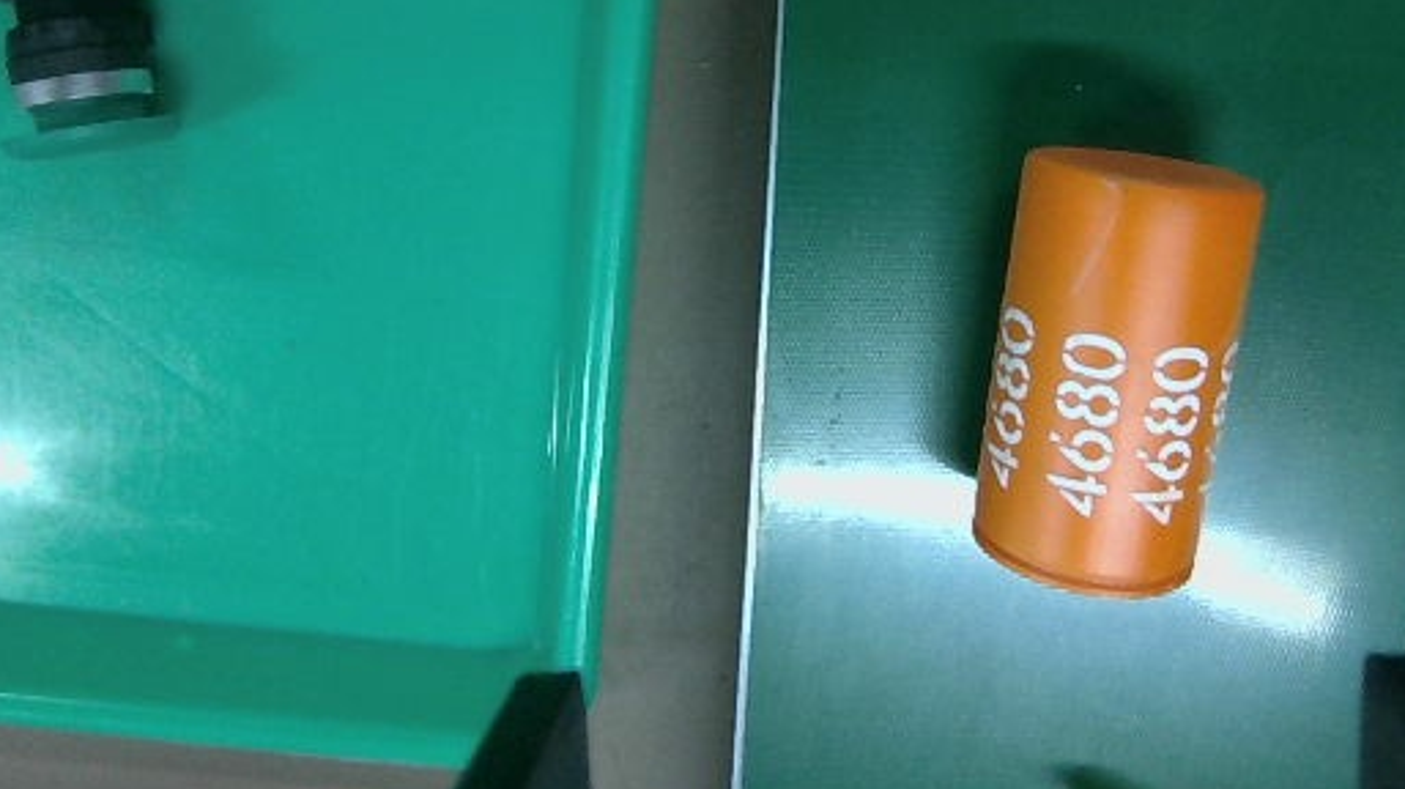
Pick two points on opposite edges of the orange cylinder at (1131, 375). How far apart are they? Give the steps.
Physical size ≈ 4.3 cm
Endpoints: (996, 354), (1226, 391)
Apparent size = sqrt((1226 - 996)^2 + (391 - 354)^2) = 233 px
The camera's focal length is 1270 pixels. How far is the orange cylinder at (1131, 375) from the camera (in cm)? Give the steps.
Depth = focal length * physical size / apparent size = 1270 * 4.3 / 233 = 23.4 cm
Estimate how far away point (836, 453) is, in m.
0.273
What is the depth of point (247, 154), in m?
0.322
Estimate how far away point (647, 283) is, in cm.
33.3
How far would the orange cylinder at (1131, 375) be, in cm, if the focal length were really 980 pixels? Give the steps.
Depth = focal length * physical size / apparent size = 980 * 4.3 / 233 = 18.1 cm
